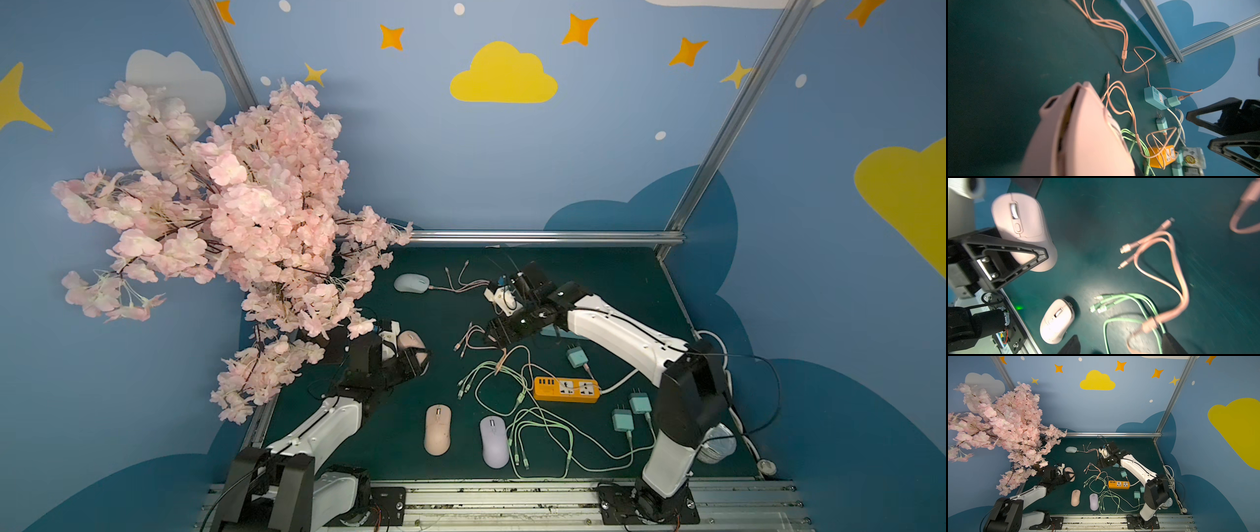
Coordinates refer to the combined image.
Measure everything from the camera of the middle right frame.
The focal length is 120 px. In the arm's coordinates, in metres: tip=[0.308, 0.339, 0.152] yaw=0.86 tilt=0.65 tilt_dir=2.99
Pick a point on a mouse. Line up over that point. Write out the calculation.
Mouse: at (1023, 227)
Spot straight below the gripper: (1146, 308)
Offset right in the image ≈ -0.132 m
Offset up in the image ≈ 0.107 m
Image right, in the arm's axes = (cos(yaw), sin(yaw)) = (cos(0.86), sin(0.86)) = (0.652, 0.758)
Image up, in the arm's axes = (-sin(yaw), cos(yaw)) = (-0.758, 0.652)
Move = offset right * image right + offset up * image up = -0.132 * (0.652, 0.758) + 0.107 * (-0.758, 0.652) = (-0.167, -0.030) m
New position = tip + move = (0.308, 0.339) + (-0.167, -0.030) = (0.141, 0.309) m
Length of the move = sqrt((-0.167)^2 + (-0.030)^2) = 0.170 m
Lined up before moving (within 0.02 m)? 0.170 >= 0.02, so no
